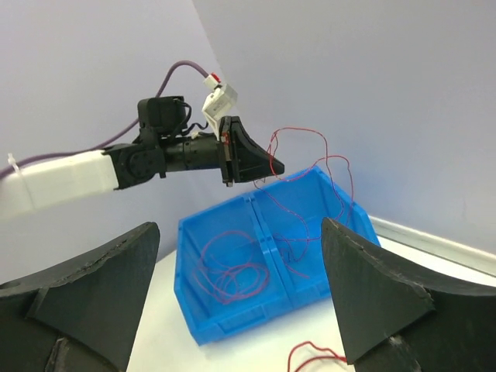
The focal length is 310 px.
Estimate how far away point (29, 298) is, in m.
0.063
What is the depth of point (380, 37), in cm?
41.0
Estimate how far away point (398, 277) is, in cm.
7.7
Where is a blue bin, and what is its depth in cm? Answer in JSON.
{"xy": [212, 321], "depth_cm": 44.3}
